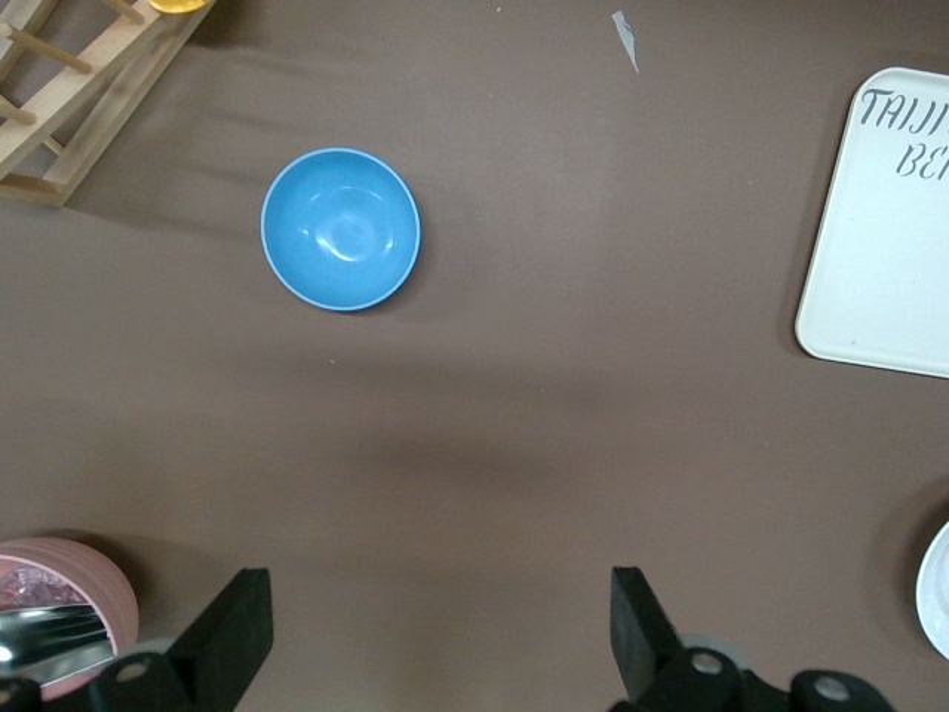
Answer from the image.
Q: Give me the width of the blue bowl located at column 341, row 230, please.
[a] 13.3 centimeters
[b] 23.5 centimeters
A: a
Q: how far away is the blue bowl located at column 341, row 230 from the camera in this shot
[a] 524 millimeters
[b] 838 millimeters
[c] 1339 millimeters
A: a
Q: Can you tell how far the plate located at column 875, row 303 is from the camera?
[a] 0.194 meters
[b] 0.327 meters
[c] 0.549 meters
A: c
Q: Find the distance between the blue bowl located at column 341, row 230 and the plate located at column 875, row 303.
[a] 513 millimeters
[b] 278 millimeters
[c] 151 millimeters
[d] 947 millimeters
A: a
